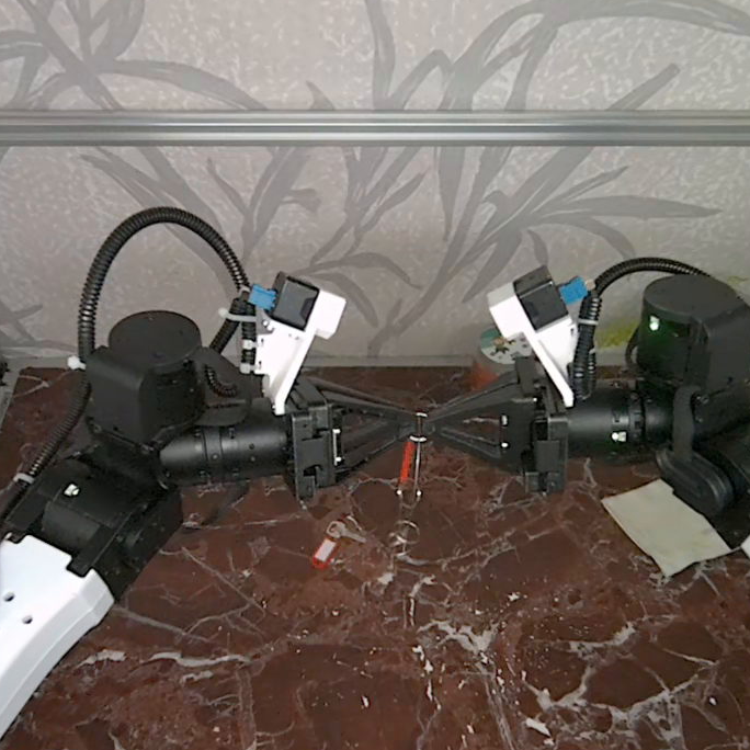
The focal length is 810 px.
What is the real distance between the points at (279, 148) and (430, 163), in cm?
19.4
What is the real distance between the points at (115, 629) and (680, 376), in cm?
70.7
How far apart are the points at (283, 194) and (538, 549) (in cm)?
57.2
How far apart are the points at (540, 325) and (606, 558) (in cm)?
56.5
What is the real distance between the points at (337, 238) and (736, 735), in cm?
78.1
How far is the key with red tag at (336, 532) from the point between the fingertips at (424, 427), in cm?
46.3
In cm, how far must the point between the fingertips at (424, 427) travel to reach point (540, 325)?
11.7
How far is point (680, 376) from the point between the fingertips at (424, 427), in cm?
18.2
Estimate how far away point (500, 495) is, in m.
1.09
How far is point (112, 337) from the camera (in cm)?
50.1
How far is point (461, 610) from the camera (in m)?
0.98
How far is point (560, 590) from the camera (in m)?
1.00
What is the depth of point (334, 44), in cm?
92.0
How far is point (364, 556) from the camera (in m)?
1.03
